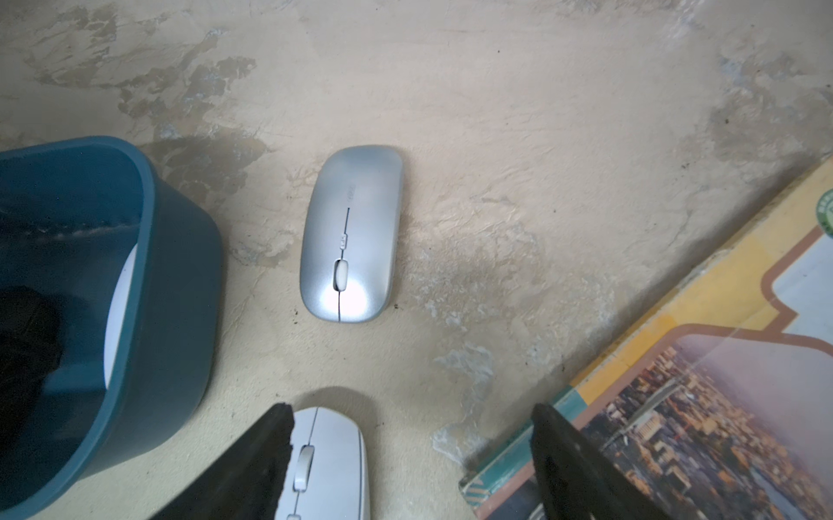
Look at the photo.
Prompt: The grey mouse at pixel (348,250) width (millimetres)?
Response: Roughly 56 millimetres.

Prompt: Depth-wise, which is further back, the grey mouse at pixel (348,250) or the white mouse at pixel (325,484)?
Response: The grey mouse.

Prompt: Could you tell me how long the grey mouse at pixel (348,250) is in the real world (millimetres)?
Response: Roughly 106 millimetres.

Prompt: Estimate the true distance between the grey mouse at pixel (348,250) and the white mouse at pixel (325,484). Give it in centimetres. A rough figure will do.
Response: Roughly 11 centimetres.

